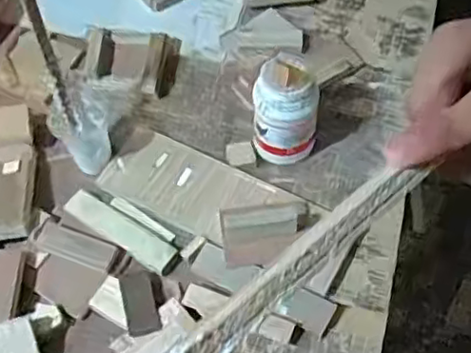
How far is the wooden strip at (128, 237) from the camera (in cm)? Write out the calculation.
Edges: (70, 198), (172, 264)
Real size ≈ 14.8 cm
Size in the image = √((172 − 70)² + (264 − 198)²) = 121 px
Focal length ≈ 640 px
Distance from the camera = focal length × real size ÷ size in the image = 640 × 14.8 ÷ 121 = 78.3 cm
